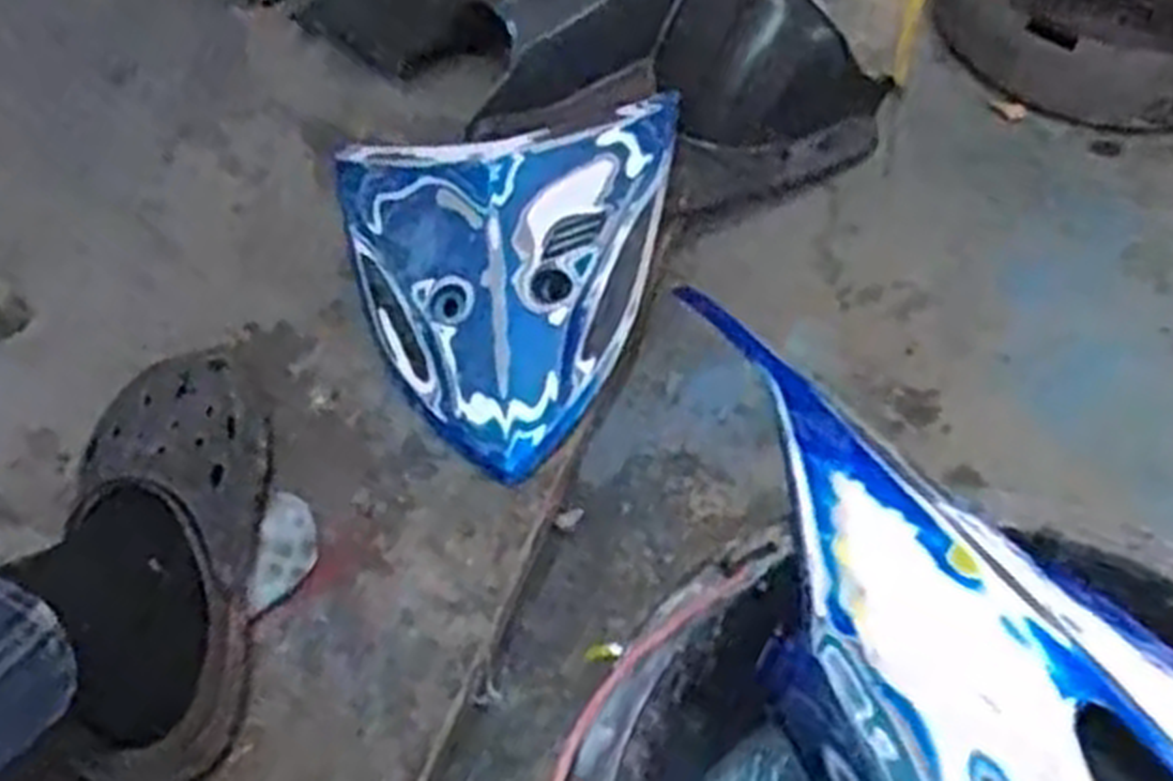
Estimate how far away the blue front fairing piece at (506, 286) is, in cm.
89.1
